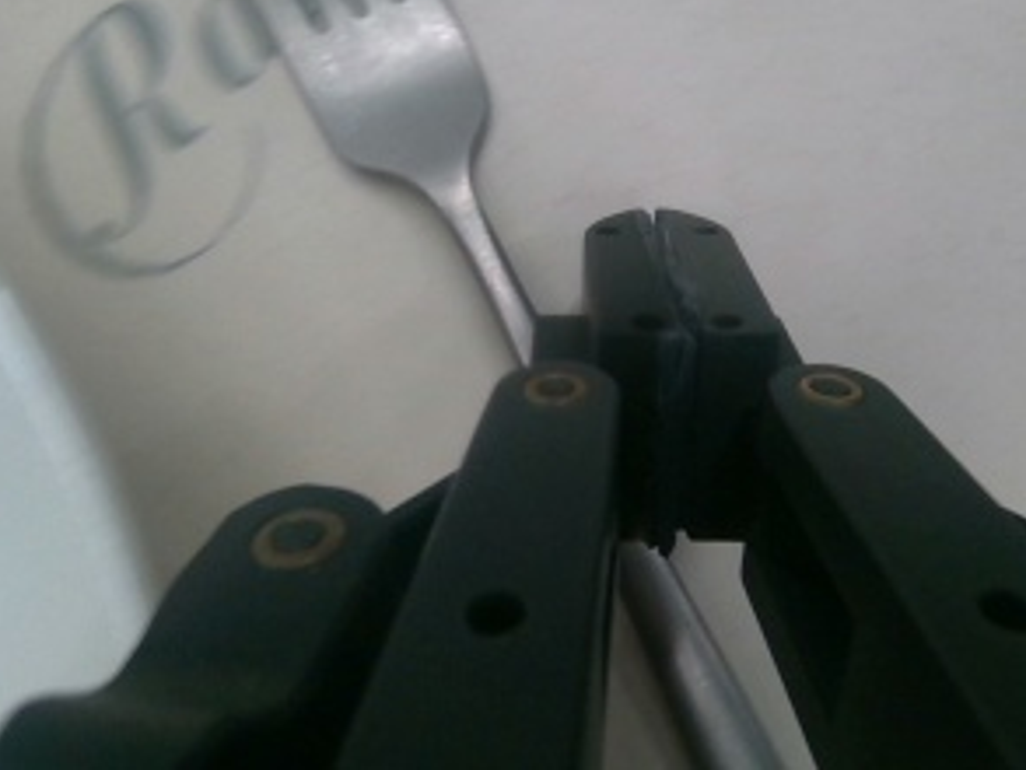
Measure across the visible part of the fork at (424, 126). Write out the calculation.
Real size ≈ 2.2 cm
Edges: (353, 163), (490, 93)
Size in pixels = √((490 − 353)² + (163 − 93)²) = 154 px
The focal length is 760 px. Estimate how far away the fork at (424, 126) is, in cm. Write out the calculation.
Distance from the camera = focal length × real size / size in pixels = 760 × 2.2 / 154 = 10.9 cm
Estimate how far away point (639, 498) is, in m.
0.088
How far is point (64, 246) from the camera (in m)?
0.101
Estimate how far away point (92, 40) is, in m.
0.104
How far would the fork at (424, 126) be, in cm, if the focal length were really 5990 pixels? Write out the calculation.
Distance from the camera = focal length × real size / size in pixels = 5990 × 2.2 / 154 = 85.6 cm
